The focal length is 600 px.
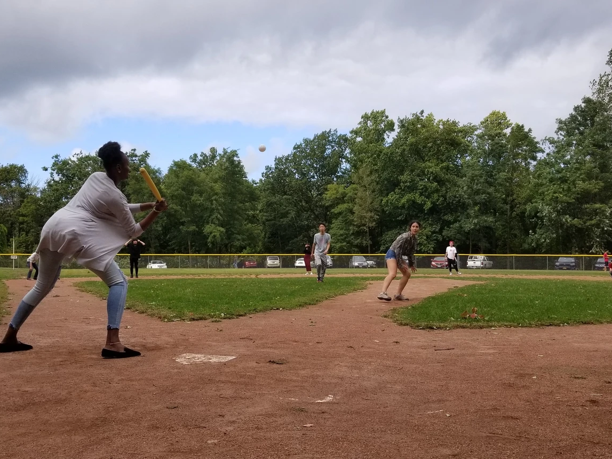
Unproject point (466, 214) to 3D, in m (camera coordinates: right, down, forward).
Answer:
(16.09, -1.47, 60.76)

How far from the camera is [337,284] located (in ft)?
59.7

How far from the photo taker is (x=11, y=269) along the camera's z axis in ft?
144

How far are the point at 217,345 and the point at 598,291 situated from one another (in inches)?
512

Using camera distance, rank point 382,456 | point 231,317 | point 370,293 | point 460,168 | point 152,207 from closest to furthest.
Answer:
point 382,456 → point 152,207 → point 231,317 → point 370,293 → point 460,168

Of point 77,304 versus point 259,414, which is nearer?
point 259,414

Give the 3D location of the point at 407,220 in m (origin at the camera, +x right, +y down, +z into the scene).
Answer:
(10.95, -1.01, 65.33)

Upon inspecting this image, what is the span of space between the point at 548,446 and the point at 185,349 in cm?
386

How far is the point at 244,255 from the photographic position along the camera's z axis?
5671 cm

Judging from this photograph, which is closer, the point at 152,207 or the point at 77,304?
the point at 152,207

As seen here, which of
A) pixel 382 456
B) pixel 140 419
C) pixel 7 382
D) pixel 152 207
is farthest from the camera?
pixel 152 207

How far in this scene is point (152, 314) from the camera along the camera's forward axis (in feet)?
31.8

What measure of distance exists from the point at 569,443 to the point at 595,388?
5.11 feet

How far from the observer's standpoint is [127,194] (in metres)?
74.2

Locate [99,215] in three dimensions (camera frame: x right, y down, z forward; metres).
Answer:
(-1.99, -0.13, 5.70)

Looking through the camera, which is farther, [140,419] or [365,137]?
[365,137]

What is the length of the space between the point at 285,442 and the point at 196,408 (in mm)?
870

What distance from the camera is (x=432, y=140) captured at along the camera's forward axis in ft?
211

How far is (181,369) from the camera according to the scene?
5026 mm

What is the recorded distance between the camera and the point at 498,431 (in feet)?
11.3

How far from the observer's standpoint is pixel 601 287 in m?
18.3

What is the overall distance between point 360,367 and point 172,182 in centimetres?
7386

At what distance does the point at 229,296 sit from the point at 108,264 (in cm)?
740
